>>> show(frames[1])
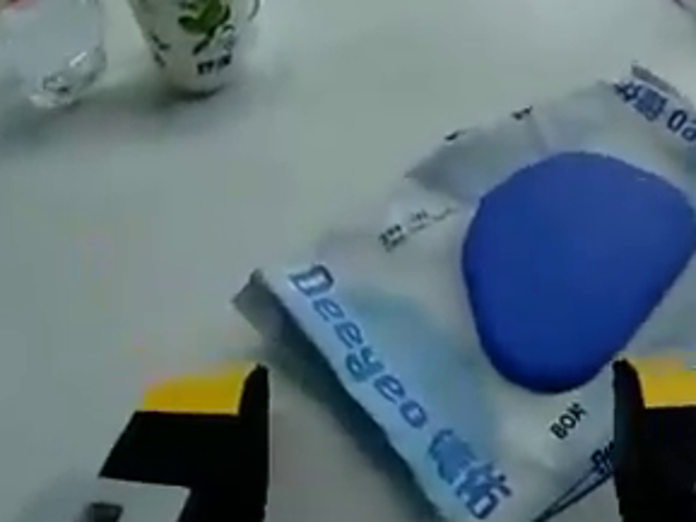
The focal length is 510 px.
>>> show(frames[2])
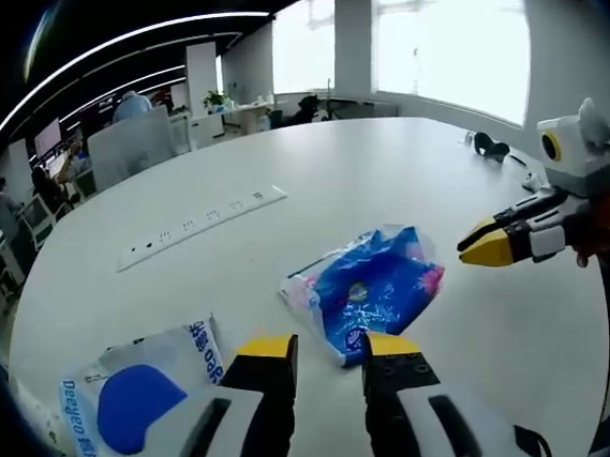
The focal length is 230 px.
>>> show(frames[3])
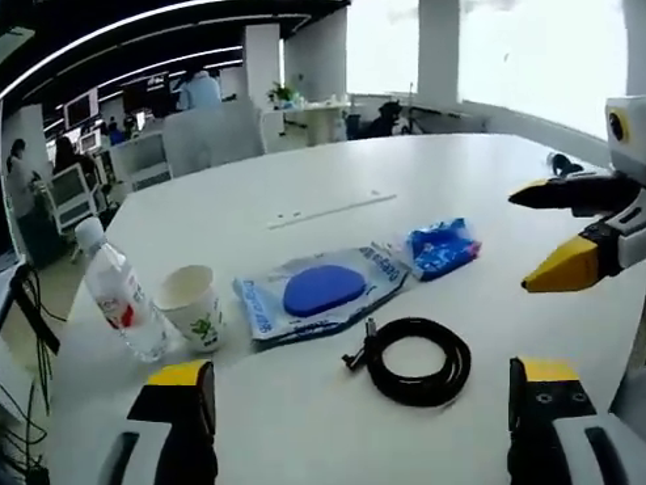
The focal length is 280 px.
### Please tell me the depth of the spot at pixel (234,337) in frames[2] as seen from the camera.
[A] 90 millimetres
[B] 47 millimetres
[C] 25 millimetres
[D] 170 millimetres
D

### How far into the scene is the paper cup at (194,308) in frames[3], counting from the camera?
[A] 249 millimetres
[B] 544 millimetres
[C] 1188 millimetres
A

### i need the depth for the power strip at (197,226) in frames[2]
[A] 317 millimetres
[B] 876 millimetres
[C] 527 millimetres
A

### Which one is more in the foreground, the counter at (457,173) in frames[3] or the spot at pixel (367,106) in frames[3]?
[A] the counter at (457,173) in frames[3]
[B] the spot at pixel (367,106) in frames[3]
A

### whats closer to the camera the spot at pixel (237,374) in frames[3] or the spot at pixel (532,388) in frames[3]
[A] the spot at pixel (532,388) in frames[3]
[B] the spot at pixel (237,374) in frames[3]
A

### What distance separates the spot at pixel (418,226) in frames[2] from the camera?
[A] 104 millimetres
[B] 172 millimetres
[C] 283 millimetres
C

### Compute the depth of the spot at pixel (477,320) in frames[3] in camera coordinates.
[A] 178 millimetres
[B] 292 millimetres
B

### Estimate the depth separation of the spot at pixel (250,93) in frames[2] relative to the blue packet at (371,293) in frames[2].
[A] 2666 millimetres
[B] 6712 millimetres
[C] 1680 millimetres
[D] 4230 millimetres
D

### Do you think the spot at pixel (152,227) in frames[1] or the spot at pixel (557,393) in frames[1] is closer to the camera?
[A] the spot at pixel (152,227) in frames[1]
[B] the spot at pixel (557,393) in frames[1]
B

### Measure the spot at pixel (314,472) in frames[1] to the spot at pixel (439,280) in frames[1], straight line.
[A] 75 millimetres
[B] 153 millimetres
A

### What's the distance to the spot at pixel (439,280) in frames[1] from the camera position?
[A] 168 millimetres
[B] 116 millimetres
A

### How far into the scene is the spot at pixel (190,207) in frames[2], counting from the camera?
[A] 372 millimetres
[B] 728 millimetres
A

